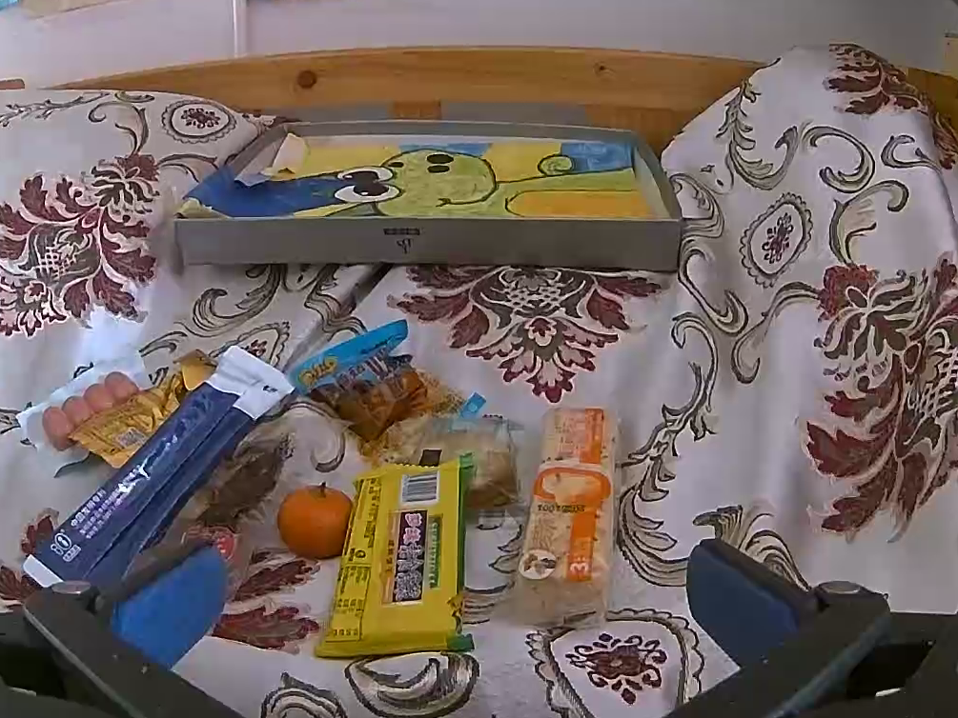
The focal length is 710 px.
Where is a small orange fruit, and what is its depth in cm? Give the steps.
Location: (313, 515)
Opposite edges: (306, 557), (319, 485)
Apparent size = √((319 − 306)² + (557 − 485)²) = 73 px
Real size ≈ 3.4 cm
Distance from the camera = focal length × real size / apparent size = 710 × 3.4 / 73 = 33.1 cm
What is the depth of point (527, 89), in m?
0.640
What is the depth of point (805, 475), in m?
0.286
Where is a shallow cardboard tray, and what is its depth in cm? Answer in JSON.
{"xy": [646, 244], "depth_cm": 44.3}
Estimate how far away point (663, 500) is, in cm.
31.7
